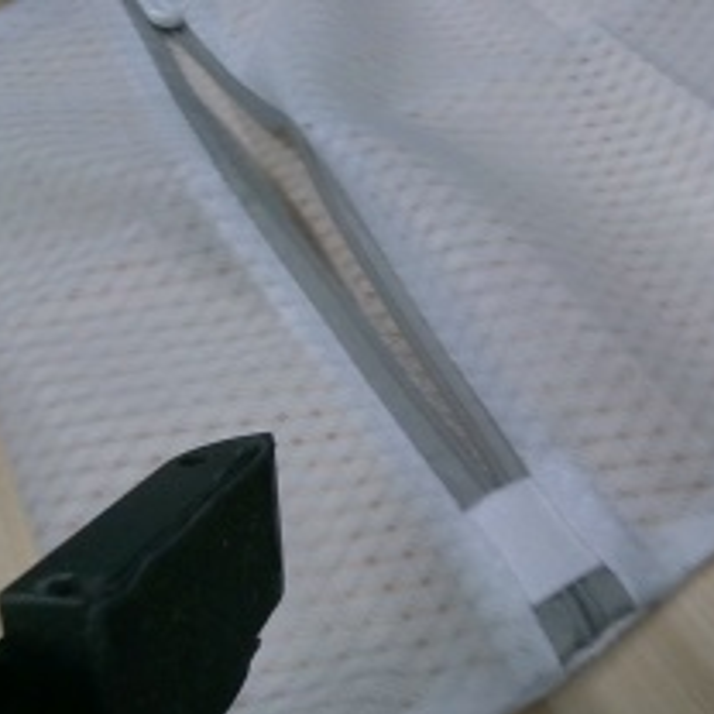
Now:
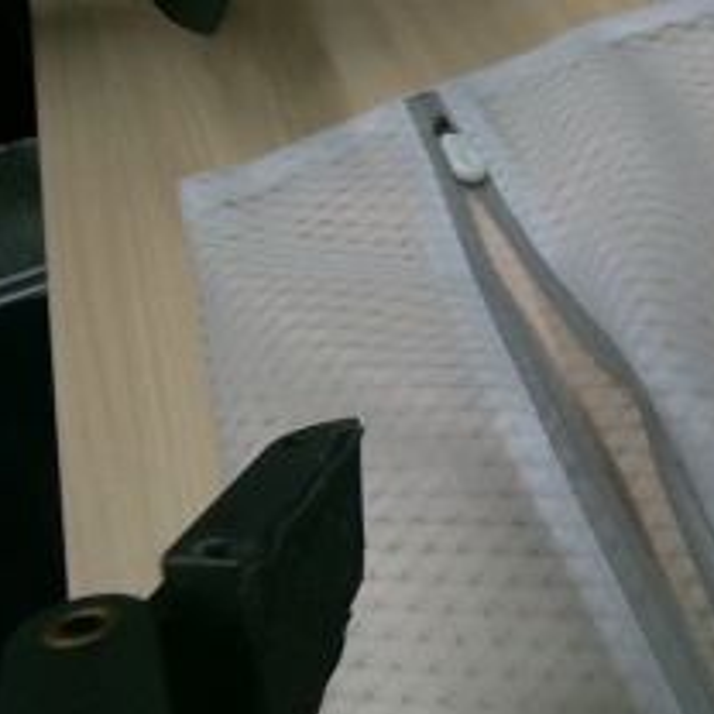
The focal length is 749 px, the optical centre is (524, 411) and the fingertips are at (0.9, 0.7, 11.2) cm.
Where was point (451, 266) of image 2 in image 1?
[151, 90]
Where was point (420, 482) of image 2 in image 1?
[119, 234]
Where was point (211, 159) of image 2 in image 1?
out of view
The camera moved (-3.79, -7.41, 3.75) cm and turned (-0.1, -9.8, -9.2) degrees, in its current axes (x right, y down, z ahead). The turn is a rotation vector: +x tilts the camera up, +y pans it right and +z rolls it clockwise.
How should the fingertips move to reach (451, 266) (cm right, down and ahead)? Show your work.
In image 1: (151, 90)
Lens distortion: small
With the camera's turn undone = (151, 90) rotated by (0.1, 9.8, 9.2) degrees = (350, 65)
Shift in y = 65 - 266 = -201 px
Pixels from centre = 65 - 411 = -346 px
Depth = (focal length * move down - pixels from centre * move ahead) / shift = (749 * (-7.41) - (-346) * 3.75) / (-201) = (-5550.09 - (-1297.5)) / (-201) = -4252.59 / (-201) = 21.2 cm
Right of the camera = (x - centre x) * depth / focal length = (451 - 524) * 21.2 / 749 = -2.1 cm
Down from the camera = (y - centre y) * depth / focal length = (266 - 411) * 21.2 / 749 = -4.1 cm
Offset = (right, down, depth) - fingertips = (-2.1, -4.1, 21.2) - (0.9, 0.7, 11.2) = (-3.0, -4.8, 10.0) cm
Between the fingers? no
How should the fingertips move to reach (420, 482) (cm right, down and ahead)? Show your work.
In image 1: (119, 234)
Lens distortion: small
With the camera's turn undone = (119, 234) rotated by (0.1, 9.8, 9.2) degrees = (302, 196)
Shift in y = 196 - 482 = -286 px
Pixels from centre = 196 - 411 = -215 px
Depth = (focal length * move down - pixels from centre * move ahead) / shift = (749 * (-7.41) - (-215) * 3.75) / (-286) = (-5550.09 - (-806.25)) / (-286) = -4743.84 / (-286) = 16.6 cm
Right of the camera = (x - centre x) * depth / focal length = (420 - 524) * 16.6 / 749 = -2.3 cm
Down from the camera = (y - centre y) * depth / focal length = (482 - 411) * 16.6 / 749 = 1.6 cm
Offset = (right, down, depth) - fingertips = (-2.3, 1.6, 16.6) - (0.9, 0.7, 11.2) = (-3.2, 0.9, 5.4) cm
Between the fingers? no
